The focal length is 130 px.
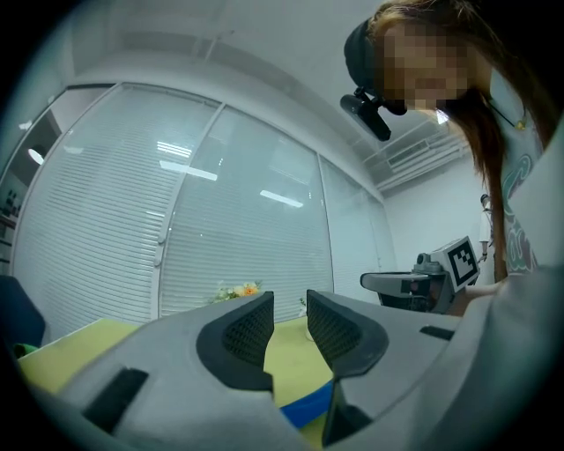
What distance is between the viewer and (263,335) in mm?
89

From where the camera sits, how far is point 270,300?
0.099 m

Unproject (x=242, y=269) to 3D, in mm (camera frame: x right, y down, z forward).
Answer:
(-222, 222, 638)

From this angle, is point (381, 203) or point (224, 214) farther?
point (381, 203)

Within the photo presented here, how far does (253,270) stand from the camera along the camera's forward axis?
0.665m

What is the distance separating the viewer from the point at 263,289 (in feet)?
2.175

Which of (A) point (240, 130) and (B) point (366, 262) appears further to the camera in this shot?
(B) point (366, 262)

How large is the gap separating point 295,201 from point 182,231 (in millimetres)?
747

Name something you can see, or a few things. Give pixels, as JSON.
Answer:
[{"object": "towel", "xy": [308, 406]}]

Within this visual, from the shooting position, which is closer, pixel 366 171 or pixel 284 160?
pixel 284 160

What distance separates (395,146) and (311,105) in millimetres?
1895

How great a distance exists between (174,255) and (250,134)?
39.80 inches

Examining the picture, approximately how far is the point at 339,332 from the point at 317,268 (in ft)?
2.997

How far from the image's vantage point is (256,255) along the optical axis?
70.2cm

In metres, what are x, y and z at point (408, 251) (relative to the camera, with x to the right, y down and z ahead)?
(2.344, 0.507, 2.023)

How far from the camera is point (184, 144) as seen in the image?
0.613 meters

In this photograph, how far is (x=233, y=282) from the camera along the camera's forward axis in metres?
0.592

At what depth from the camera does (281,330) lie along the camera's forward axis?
0.522m
